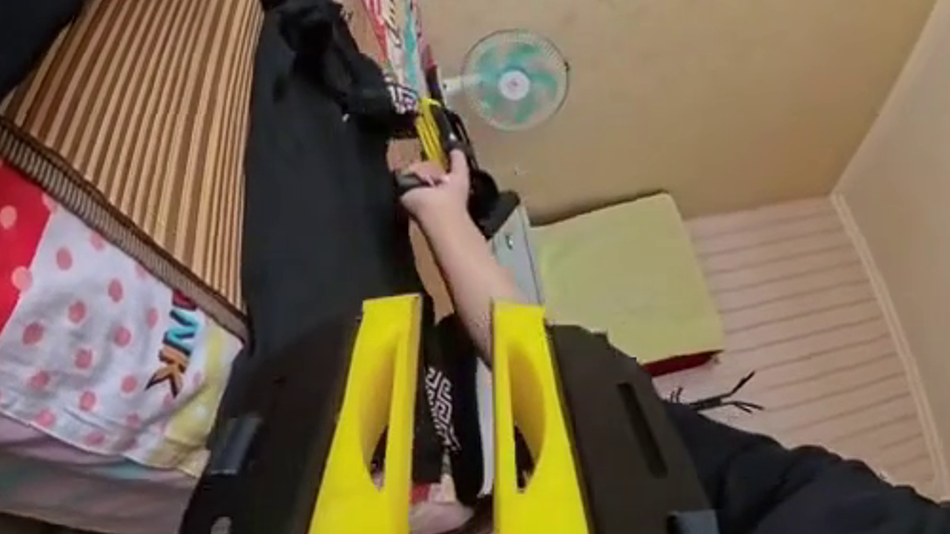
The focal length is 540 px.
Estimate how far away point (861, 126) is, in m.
2.477
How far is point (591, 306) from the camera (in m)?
2.667
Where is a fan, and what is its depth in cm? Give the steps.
Pixel: (508, 78)
Edges: (473, 47), (552, 113)
Size in the image = √((552 − 473)² + (113 − 47)²) = 103 px
True size ≈ 34.8 cm
Distance = focal length × true size ÷ size in the image = 540 × 34.8 ÷ 103 = 182.4 cm
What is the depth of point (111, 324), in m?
0.198
